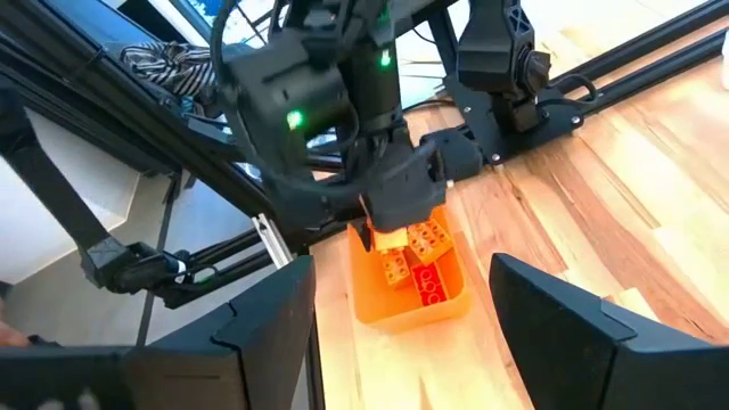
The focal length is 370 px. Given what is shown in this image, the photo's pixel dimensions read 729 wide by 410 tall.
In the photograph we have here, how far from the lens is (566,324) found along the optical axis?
0.230ft

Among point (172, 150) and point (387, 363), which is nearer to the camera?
point (172, 150)

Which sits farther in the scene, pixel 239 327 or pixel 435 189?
pixel 435 189

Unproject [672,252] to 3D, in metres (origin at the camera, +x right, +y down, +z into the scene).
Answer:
(0.295, 0.045, 0.359)

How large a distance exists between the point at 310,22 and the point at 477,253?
33.2 cm

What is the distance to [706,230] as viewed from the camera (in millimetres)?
356

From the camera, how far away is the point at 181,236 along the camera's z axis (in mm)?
2183

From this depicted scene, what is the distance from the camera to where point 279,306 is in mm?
76

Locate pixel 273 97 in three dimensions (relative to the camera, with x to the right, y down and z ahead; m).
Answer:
(-0.053, -0.059, 0.201)

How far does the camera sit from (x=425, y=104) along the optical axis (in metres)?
0.624

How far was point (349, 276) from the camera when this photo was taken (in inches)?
20.45

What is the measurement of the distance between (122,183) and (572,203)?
10.291 feet

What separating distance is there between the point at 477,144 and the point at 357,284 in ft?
0.836

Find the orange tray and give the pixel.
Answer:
(411, 308)

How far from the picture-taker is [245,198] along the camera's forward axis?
0.473 m

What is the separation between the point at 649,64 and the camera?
0.463 metres

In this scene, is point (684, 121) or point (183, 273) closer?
point (684, 121)

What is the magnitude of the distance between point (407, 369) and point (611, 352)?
388 millimetres
